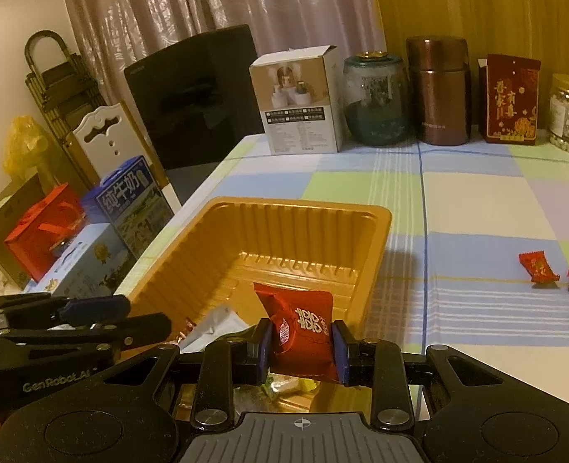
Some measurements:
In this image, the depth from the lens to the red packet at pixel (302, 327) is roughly 12 cm.
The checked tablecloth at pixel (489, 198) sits 35 cm from the camera.
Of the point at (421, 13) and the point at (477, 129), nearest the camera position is the point at (421, 13).
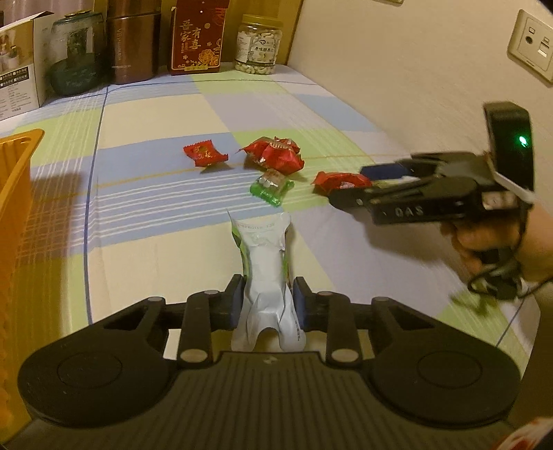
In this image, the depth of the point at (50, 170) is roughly 21 cm.
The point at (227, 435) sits 4 cm from the camera.
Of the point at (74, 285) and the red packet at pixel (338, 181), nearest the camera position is the point at (74, 285).
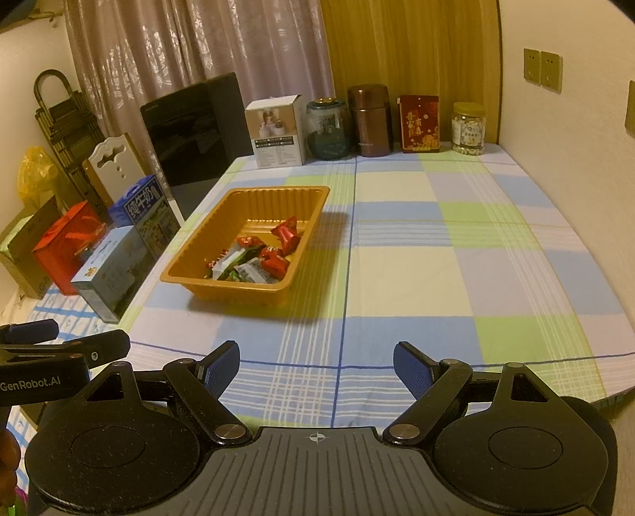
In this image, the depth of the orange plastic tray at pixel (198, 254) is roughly 48 cm.
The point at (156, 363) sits 37 cm from the camera.
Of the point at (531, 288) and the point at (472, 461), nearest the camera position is the point at (472, 461).
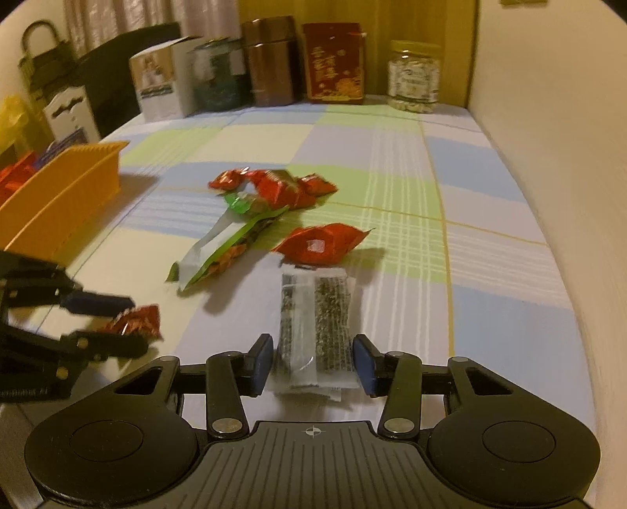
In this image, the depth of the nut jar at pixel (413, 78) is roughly 42 cm.
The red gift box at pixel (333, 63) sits 44 cm from the camera.
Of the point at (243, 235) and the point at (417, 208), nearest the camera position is the point at (243, 235).
